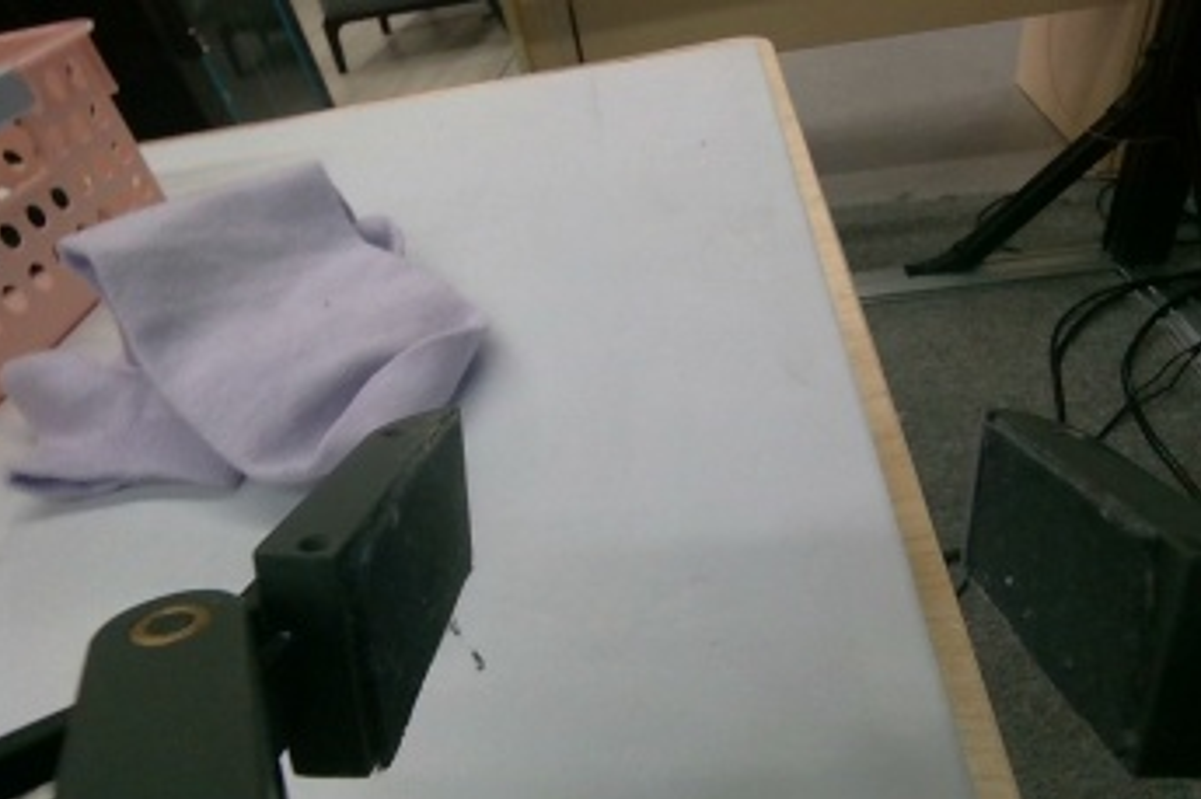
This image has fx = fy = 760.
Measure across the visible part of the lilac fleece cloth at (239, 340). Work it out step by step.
Actual size ≈ 13.2 cm
Edge pixels: (16, 400), (444, 286)
Apparent size = √((444 − 16)² + (400 − 286)²) = 443 px
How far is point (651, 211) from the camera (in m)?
0.28
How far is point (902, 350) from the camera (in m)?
1.26
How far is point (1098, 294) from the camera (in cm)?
125.9
